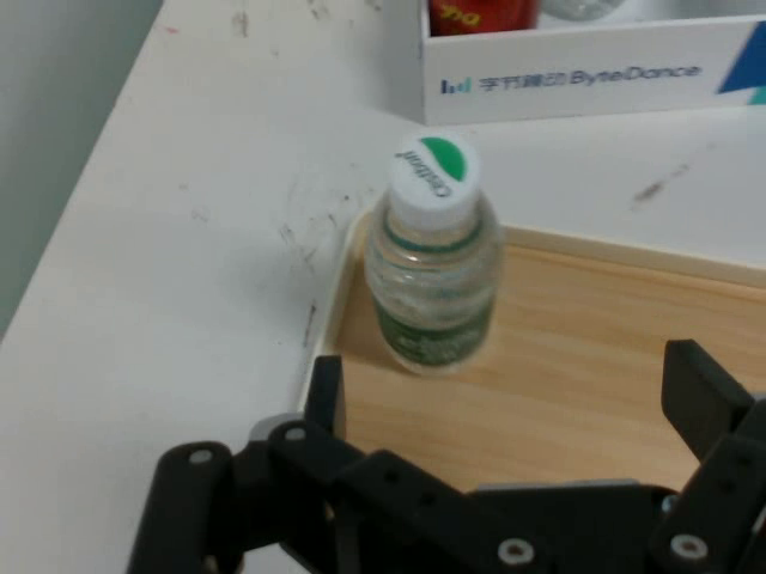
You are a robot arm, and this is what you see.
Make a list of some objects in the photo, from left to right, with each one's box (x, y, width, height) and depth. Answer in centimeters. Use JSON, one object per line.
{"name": "wooden tray", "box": [315, 221, 451, 269], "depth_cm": 40.1}
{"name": "clear plastic bottle", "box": [365, 133, 138, 241], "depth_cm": 26.4}
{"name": "white box", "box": [421, 0, 345, 124], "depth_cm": 40.9}

